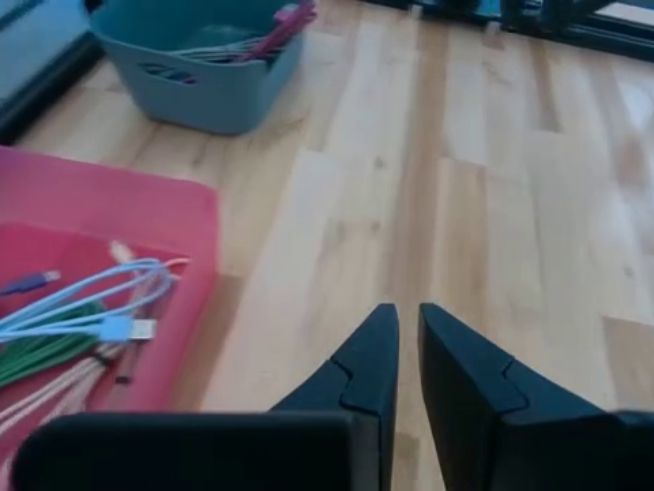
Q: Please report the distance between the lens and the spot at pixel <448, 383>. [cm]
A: 7.6 cm.
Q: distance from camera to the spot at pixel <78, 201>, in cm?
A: 31.1 cm.
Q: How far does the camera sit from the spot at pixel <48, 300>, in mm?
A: 275 mm.
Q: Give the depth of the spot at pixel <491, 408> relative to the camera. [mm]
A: 58 mm.
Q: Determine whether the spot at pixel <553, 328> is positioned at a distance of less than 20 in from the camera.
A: Yes.
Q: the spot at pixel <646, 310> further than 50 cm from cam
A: No.
